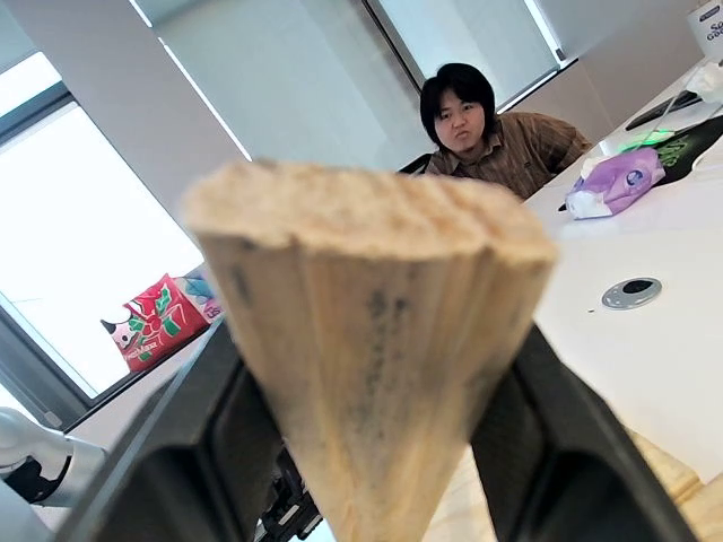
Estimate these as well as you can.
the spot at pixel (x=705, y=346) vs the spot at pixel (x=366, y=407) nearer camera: spot at pixel (x=366, y=407)
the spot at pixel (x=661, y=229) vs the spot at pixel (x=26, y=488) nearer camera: spot at pixel (x=26, y=488)
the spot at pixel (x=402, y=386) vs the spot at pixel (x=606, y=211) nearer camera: spot at pixel (x=402, y=386)
